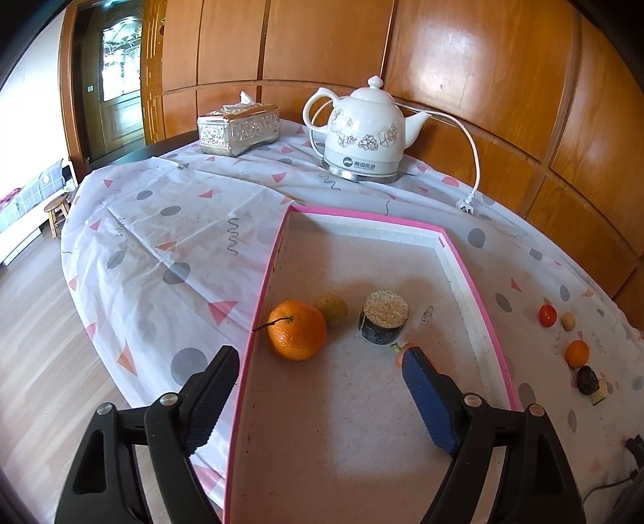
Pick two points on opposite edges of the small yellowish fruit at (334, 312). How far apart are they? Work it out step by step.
Real size ≈ 2.6 cm
Endpoints: (324, 294), (341, 323)
Apparent size = √((341 - 324)² + (323 - 294)²) = 34 px
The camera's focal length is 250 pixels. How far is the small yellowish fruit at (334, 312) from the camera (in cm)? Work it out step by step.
Distance from the camera = focal length · real size / apparent size = 250 · 2.6 / 34 = 19.1 cm
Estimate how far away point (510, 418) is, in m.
0.06
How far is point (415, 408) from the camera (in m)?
0.15
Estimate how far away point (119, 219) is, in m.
0.27
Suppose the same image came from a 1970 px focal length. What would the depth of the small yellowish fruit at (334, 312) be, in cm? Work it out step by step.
Distance from the camera = focal length · real size / apparent size = 1970 · 2.6 / 34 = 150.6 cm
